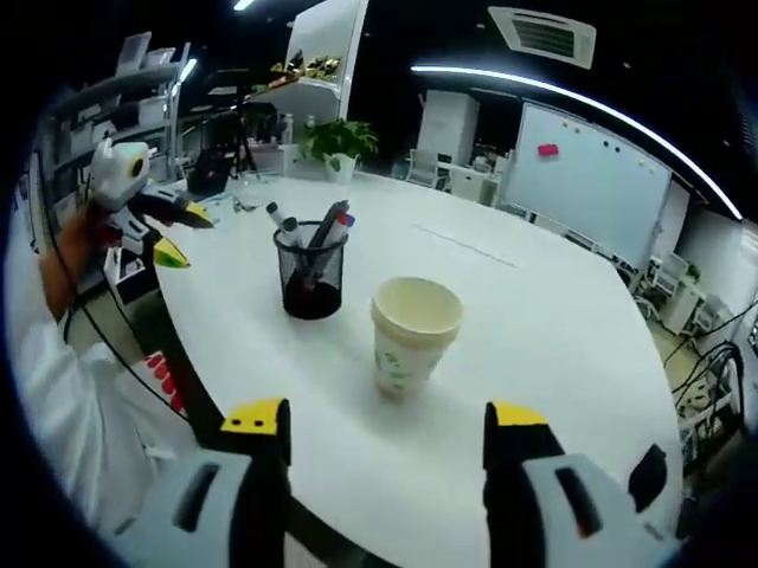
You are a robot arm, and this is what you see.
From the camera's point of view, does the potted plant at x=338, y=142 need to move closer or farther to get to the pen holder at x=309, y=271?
Closer.
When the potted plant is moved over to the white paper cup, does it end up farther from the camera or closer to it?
Closer.
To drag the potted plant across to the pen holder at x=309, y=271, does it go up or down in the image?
Down.
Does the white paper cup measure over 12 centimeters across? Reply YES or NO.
NO.
